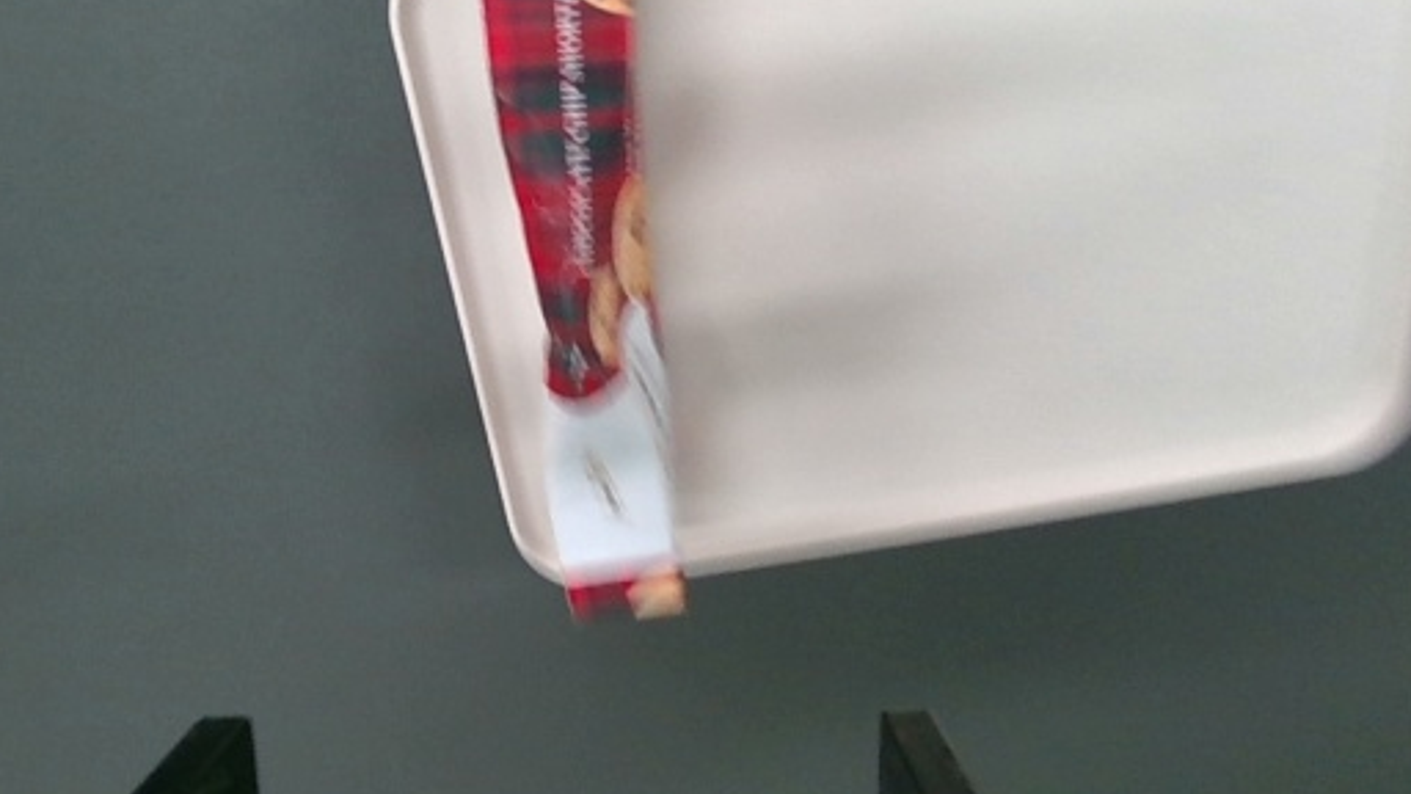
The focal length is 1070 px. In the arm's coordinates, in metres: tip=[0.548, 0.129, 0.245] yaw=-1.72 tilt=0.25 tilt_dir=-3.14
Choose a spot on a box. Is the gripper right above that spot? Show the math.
Box: at (591, 227)
Where the gripper would land: (572, 319)
Error right in the image ≈ 0.007 m
Error up in the image ≈ 0.029 m
Image right, in the arm's axes = (cos(yaw), sin(yaw)) = (cos(-1.72), sin(-1.72)) = (-0.149, -0.989)
Image up, in the arm's axes = (-sin(yaw), cos(yaw)) = (0.989, -0.149)
Move = error right * image right + error up * image up = 0.007 * (-0.149, -0.989) + 0.029 * (0.989, -0.149) = (0.028, -0.011) m
Target = tip + move = (0.548, 0.129) + (0.028, -0.011) = (0.576, 0.118) m
Distance to move = sqrt(0.028^2 + (-0.011)^2) = 0.030 m
Lined up (within 0.02 m)? 0.030 >= 0.02, so no
